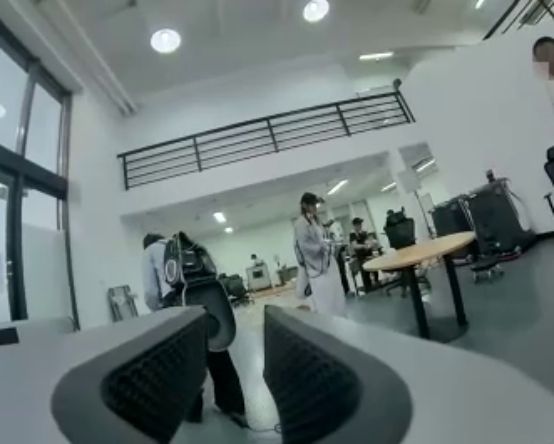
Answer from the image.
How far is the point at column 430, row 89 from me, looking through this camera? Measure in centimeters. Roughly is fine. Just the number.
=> 340
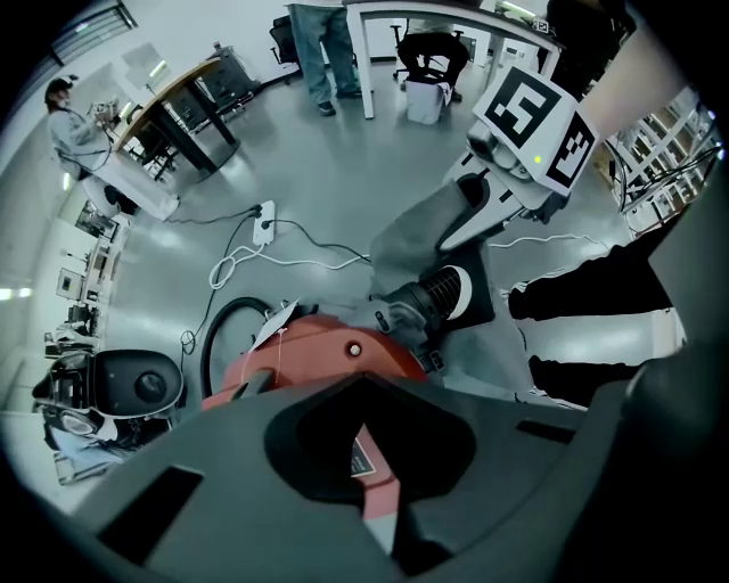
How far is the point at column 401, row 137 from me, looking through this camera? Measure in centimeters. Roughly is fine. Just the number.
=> 77
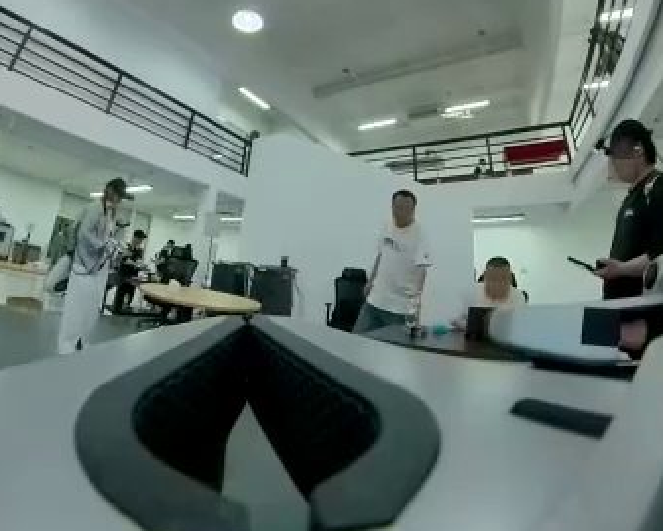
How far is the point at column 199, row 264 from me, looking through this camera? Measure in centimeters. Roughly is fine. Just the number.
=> 413
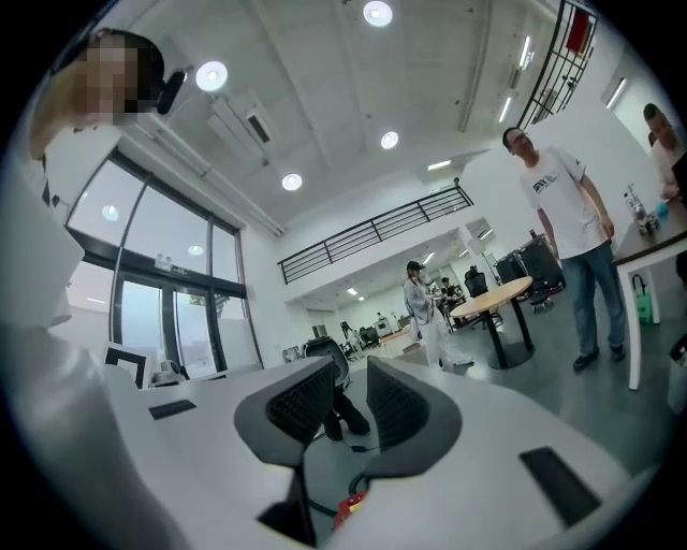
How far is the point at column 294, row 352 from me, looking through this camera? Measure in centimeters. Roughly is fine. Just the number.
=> 348
